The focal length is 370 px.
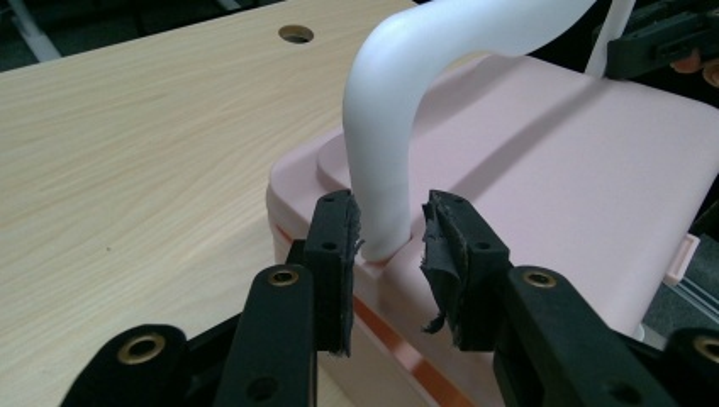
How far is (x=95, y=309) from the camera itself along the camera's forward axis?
0.261 meters

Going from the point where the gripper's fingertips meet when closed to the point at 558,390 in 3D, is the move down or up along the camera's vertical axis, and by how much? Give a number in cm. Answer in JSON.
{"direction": "down", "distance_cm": 1.9}

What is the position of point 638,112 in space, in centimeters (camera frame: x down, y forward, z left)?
(-5.0, 20.0, -15.3)

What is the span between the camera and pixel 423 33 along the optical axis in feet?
0.280

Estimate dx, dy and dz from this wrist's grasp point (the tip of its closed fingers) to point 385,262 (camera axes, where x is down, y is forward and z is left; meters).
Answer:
(0.012, 0.008, 0.001)

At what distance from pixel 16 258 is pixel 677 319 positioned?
1.534m

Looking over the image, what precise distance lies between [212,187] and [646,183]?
31.8cm

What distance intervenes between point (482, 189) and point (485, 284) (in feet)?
0.296

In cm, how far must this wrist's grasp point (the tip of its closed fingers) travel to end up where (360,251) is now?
1.9

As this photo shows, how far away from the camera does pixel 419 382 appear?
13.1 cm

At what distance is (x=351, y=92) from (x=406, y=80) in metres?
0.015

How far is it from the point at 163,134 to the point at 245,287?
7.45 inches

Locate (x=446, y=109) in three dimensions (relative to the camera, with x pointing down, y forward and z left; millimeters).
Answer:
(-52, 201, -48)

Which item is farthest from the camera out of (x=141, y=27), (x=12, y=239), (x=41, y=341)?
(x=141, y=27)

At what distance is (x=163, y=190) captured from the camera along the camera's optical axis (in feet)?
1.079

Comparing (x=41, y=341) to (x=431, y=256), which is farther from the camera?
(x=41, y=341)

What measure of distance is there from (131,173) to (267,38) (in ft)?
0.890

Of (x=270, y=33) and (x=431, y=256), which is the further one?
(x=270, y=33)

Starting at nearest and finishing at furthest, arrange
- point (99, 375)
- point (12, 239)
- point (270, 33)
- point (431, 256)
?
point (99, 375) < point (431, 256) < point (12, 239) < point (270, 33)

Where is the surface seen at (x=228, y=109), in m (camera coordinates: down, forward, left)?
(-0.104, 0.405, 0.145)

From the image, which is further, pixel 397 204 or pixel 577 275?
pixel 577 275

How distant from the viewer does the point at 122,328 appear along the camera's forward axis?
25.6 cm

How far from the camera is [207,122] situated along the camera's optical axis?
387 millimetres

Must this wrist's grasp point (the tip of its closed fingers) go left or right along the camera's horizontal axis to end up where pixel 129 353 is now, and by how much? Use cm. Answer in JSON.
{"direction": "left", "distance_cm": 4.5}

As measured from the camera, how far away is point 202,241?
1.002ft

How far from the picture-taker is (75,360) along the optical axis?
0.788 feet

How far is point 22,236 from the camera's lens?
284mm
